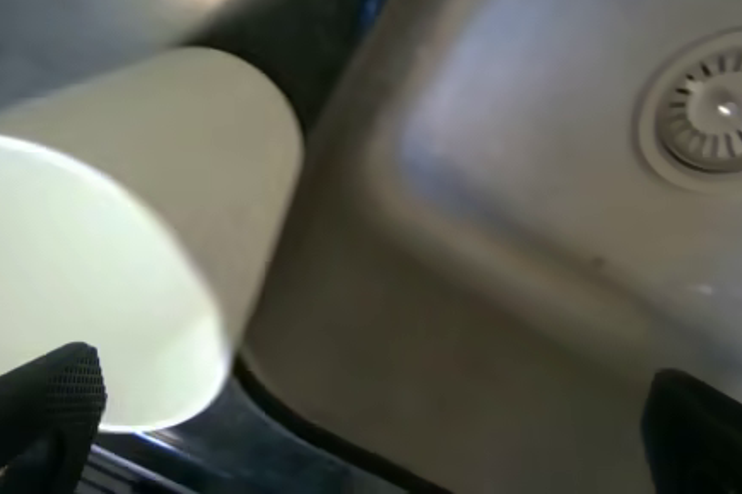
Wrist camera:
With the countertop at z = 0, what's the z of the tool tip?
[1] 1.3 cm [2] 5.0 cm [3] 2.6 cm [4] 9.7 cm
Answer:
4
